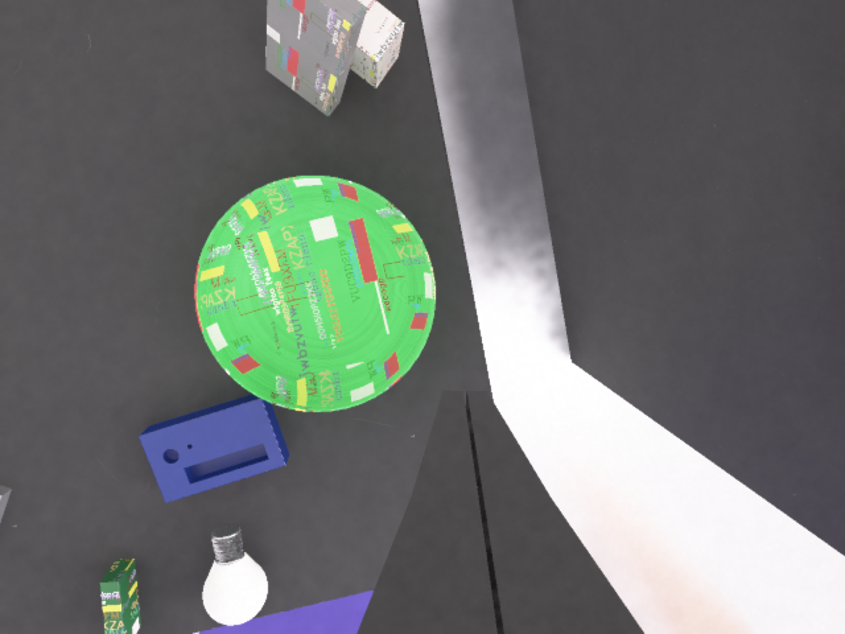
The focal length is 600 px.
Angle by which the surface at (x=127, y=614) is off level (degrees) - 88 degrees
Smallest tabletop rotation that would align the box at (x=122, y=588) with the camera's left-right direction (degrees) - 89 degrees
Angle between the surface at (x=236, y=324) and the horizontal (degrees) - 47 degrees
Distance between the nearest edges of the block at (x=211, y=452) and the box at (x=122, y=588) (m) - 0.08 m
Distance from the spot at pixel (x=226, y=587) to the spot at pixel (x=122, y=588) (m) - 0.10 m
